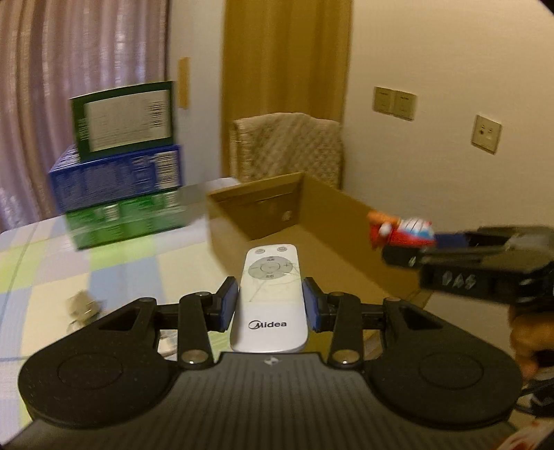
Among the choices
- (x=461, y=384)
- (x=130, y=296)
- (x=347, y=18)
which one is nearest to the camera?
(x=461, y=384)

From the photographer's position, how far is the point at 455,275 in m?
0.119

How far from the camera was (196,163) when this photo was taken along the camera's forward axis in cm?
100.8

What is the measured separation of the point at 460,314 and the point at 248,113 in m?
0.961

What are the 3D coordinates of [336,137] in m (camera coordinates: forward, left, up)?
(0.869, -0.229, 0.292)

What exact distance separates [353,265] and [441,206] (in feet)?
1.486

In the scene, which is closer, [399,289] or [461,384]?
[461,384]

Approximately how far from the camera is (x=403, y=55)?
0.631 meters

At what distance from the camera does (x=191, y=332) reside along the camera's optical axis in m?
0.072

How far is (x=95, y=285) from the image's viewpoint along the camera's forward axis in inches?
14.84

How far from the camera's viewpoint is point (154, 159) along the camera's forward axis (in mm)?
447

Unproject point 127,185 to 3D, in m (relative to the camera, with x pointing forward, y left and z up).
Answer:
(0.443, 0.278, 0.066)

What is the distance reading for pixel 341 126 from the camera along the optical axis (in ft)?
3.130

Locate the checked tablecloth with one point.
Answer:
[45, 273]

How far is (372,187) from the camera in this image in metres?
0.911

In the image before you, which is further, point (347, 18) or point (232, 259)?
point (347, 18)

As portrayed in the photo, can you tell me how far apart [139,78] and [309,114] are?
0.998 metres

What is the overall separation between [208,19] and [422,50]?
2.210ft
